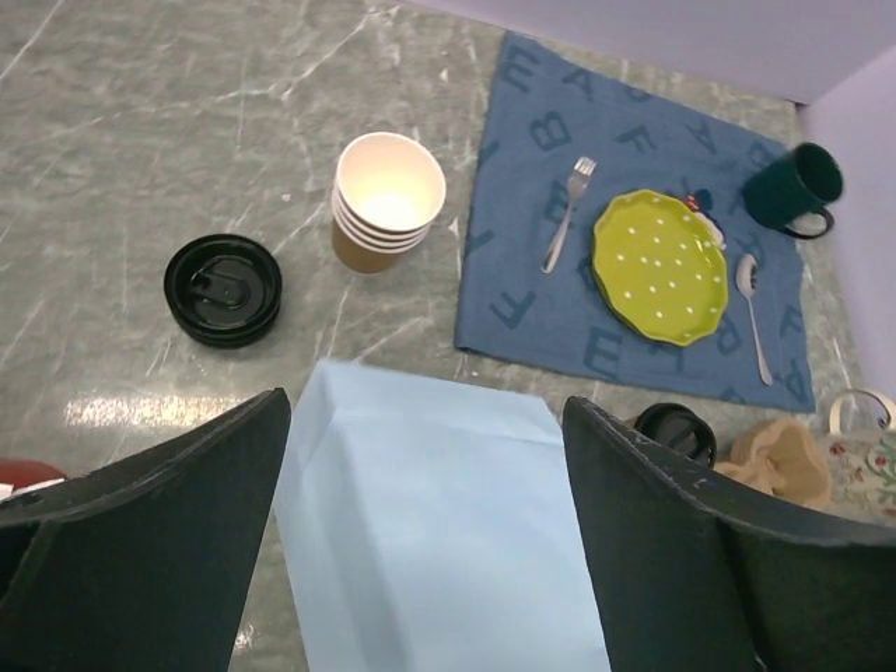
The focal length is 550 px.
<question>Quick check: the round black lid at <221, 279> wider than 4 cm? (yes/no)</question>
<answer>Yes.</answer>
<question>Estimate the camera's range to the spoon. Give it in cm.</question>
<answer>The depth is 71.4 cm.</answer>
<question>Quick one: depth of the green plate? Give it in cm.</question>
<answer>Roughly 66.9 cm.</answer>
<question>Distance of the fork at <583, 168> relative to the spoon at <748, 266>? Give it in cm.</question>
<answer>About 26.0 cm apart.</answer>
